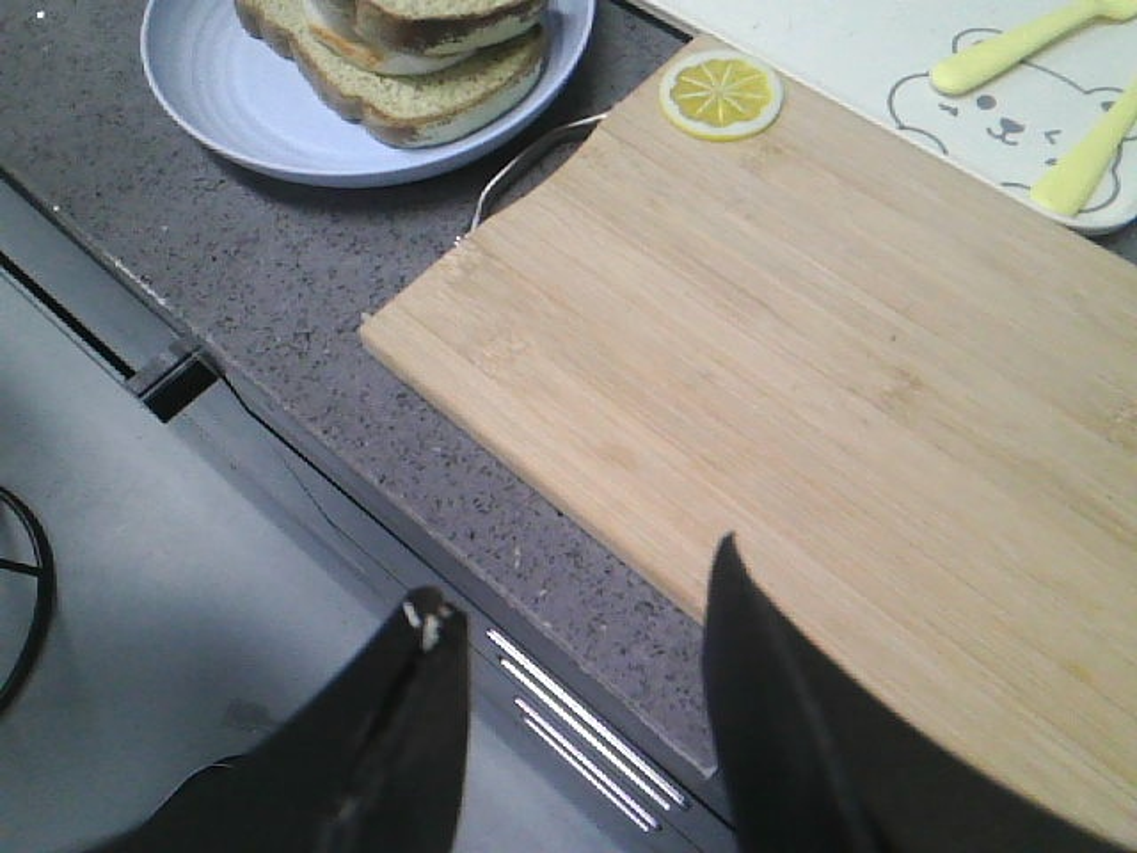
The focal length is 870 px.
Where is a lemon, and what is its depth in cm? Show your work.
Pixel: (720, 96)
Edges: (659, 94), (782, 94)
Size in the image = 782 - 659 = 123 px
Real size ≈ 5.8 cm
Distance = focal length * real size / size in the image = 870 * 5.8 / 123 = 41.0 cm
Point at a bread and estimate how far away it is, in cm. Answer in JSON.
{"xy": [436, 107], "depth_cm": 41.8}
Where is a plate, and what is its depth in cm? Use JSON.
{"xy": [242, 98], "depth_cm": 45.0}
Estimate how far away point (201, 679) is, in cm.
113.8
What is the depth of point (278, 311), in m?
0.391
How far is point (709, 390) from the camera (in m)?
0.347
